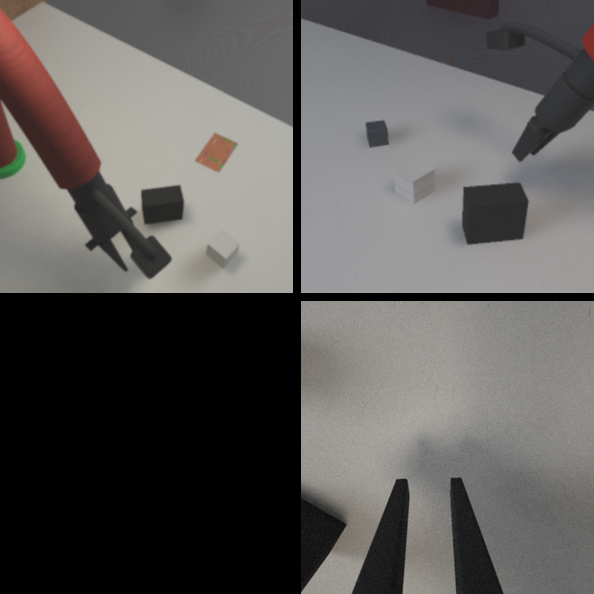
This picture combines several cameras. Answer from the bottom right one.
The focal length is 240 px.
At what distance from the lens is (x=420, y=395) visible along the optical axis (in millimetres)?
167

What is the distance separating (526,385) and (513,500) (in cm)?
8.4

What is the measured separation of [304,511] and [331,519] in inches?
0.81

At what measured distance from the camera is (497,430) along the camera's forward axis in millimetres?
172

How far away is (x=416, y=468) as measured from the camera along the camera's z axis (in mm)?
182

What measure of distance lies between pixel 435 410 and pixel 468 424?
0.98 inches

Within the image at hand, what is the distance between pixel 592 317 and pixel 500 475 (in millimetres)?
114

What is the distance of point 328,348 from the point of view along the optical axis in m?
0.16

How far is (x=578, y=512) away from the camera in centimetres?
18.7

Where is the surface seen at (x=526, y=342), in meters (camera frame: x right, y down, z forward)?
(0.050, -0.066, 0.156)

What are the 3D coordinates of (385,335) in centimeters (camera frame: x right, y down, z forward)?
(-4.0, -7.3, 15.7)

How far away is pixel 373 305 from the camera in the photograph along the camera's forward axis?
0.502 feet

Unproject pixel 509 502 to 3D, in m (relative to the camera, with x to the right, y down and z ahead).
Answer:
(0.047, 0.041, 0.186)

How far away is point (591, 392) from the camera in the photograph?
0.16 meters

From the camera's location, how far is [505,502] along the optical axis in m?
0.19

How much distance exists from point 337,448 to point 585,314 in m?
0.19

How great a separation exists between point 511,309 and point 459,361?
0.142 feet

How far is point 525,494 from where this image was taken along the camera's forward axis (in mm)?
184
